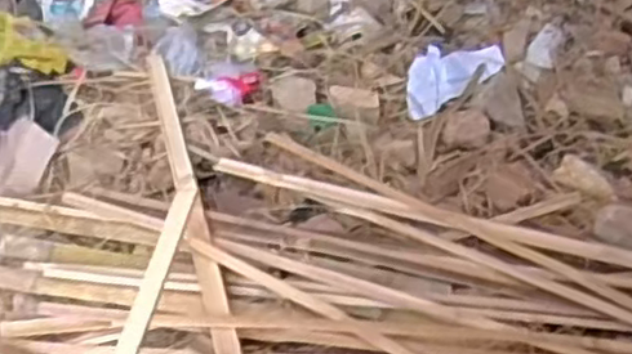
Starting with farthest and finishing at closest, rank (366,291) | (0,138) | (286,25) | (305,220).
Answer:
(286,25) > (0,138) > (305,220) > (366,291)

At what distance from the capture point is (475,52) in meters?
1.290

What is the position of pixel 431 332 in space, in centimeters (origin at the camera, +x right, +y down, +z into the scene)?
(12.2, 16.5, 89.1)

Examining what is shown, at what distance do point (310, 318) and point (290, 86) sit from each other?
40.0 centimetres

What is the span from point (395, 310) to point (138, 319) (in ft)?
1.655

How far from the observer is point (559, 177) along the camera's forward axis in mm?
1104

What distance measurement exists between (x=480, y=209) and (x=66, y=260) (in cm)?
50.4

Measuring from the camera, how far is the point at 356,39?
1325mm

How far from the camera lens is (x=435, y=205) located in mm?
1083

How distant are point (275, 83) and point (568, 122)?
1.389ft

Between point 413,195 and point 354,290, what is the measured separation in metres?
0.214

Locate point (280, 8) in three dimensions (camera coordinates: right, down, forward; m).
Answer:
(-0.057, -0.274, 1.381)

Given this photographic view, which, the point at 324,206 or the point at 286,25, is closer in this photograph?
the point at 324,206

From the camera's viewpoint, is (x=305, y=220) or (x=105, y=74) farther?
(x=105, y=74)

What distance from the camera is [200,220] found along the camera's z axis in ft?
3.263

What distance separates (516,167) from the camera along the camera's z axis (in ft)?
3.690

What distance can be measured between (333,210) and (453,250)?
16.1 centimetres

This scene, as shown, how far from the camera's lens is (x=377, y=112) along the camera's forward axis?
1.195 metres

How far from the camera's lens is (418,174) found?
1.129 meters

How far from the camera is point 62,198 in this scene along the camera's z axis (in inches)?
41.61

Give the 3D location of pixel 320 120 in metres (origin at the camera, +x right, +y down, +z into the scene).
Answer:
(0.007, -0.078, 1.163)

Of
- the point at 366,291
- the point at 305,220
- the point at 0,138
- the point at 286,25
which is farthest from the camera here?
the point at 286,25
